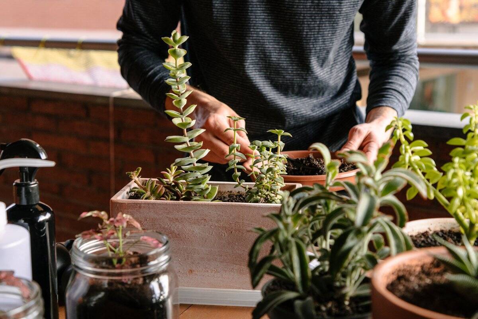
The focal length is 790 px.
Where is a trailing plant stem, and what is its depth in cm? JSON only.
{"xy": [430, 185], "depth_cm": 104.1}
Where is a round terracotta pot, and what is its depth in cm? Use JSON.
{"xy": [316, 177], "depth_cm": 131.9}
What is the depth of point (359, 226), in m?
0.88
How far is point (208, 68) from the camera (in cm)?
173.3
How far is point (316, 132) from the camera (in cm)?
179.3
